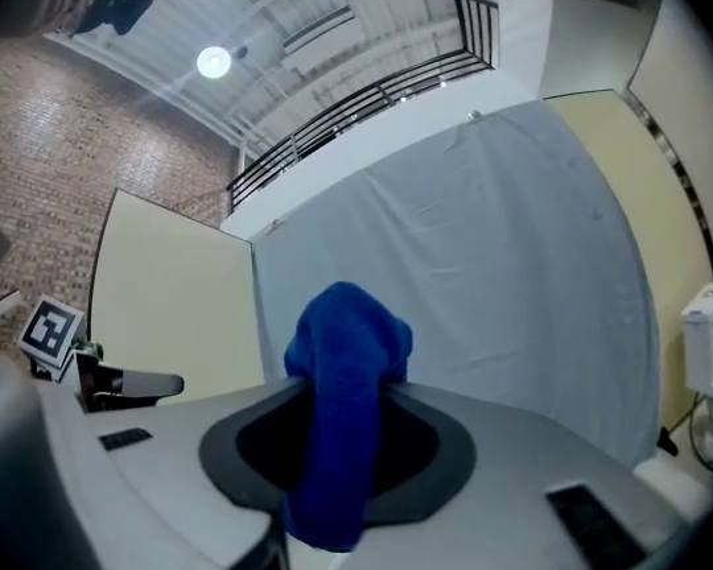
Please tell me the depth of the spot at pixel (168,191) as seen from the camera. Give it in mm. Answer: Around 2067 mm.
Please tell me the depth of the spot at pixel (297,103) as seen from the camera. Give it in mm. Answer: Around 3390 mm.
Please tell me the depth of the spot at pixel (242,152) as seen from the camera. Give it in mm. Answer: Around 3656 mm.
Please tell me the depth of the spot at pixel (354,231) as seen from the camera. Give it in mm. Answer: Around 906 mm.
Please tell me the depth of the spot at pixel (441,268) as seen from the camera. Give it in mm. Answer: Around 724 mm.
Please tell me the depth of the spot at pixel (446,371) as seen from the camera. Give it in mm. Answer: Around 667 mm.
